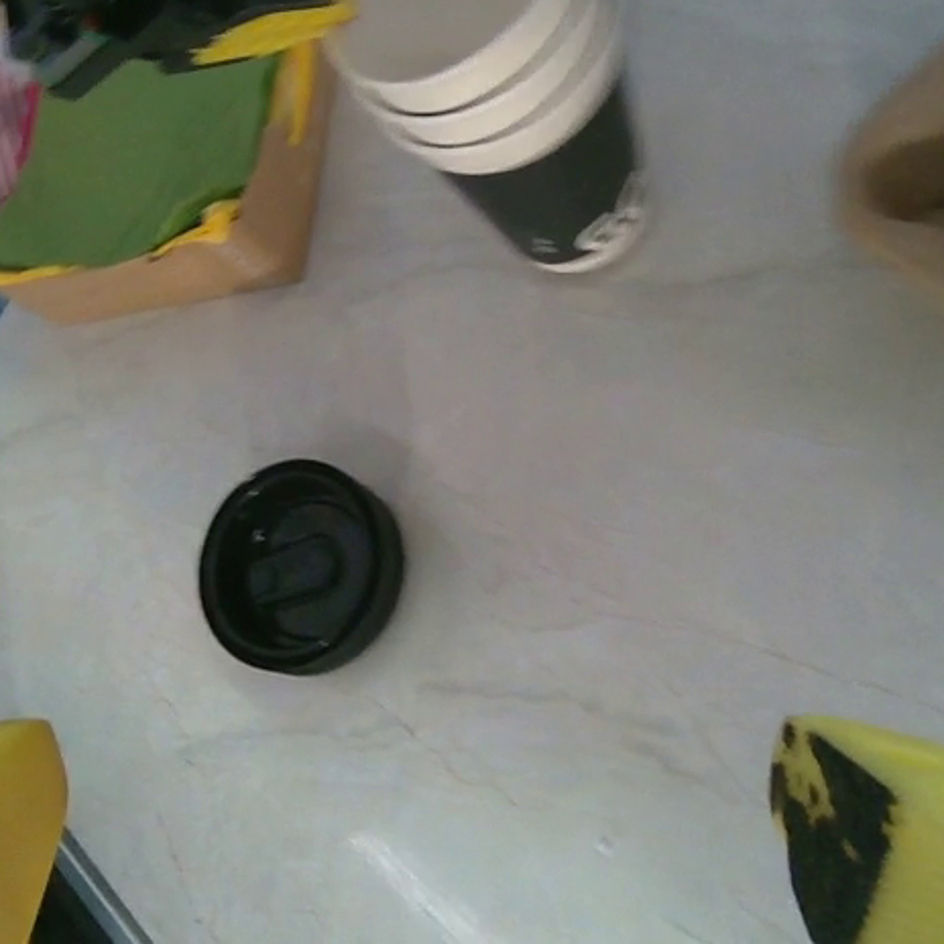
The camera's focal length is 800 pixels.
What's the left-right separation from the fingertips to the black lid at x=302, y=568 (centimetres)? Answer in JSON. Count right as positive.
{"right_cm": -4.8}

How far off is the brown box at x=243, y=251 from whoever took this picture (centimetres)? Answer in JSON.
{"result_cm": 40.4}

Check the distance from my fingertips to the paper cups at x=523, y=110. I need it in centimetres. Answer in JSON.
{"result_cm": 21.7}

Relative to the gripper, where exactly is the green sheet at x=129, y=161: left/right, above/below, ahead/behind (centimetres)? Answer in JSON. Count right and down and forward as positive.
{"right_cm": -15.9, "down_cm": -2.4, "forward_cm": 41.1}

Question for the scene: gripper goes 10 cm ahead in its facing direction — is the black lid at x=302, y=568 still beyond it? Answer in JSON.
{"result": true}

left or right to line up w/ the brown box at x=243, y=251? Answer in JSON.
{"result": "left"}

